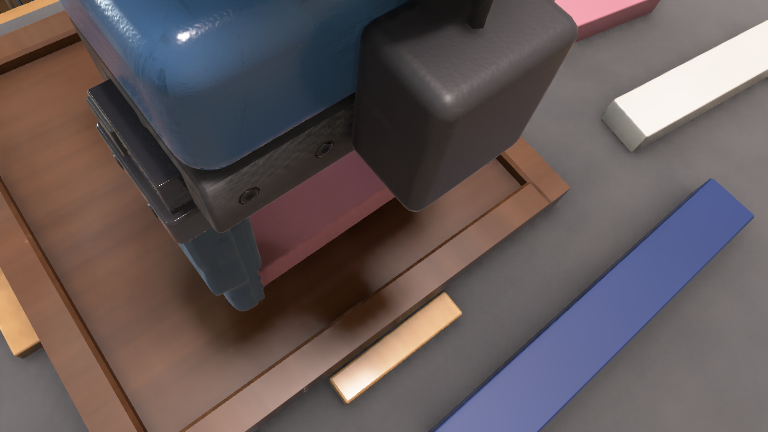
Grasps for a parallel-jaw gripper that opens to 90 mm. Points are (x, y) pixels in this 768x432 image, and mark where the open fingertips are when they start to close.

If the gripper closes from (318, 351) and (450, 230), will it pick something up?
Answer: No

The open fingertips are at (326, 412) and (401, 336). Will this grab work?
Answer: No

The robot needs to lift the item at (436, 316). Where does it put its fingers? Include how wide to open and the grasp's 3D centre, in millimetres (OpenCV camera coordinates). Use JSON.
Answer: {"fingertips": [[371, 313], [424, 382]], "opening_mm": 35, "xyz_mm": [5, 54, 225]}

